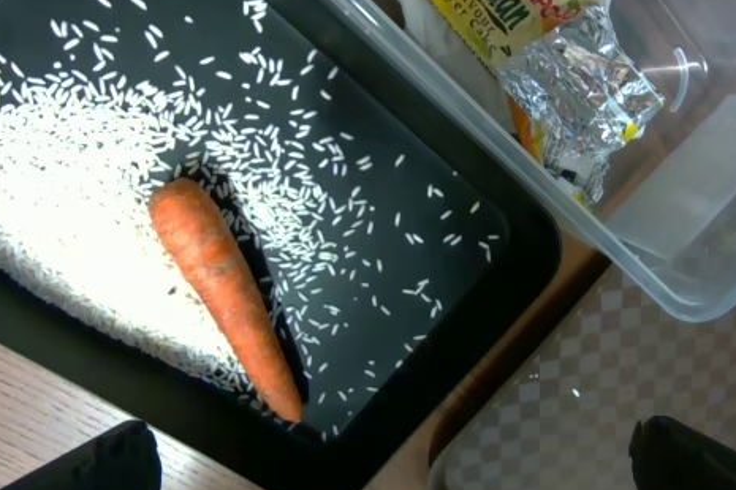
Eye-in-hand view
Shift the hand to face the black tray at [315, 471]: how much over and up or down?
4.1 cm to the left and 15.5 cm down
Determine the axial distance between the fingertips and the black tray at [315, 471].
13.3 cm
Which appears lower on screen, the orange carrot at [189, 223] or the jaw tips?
the jaw tips
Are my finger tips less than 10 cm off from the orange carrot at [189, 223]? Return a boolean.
false
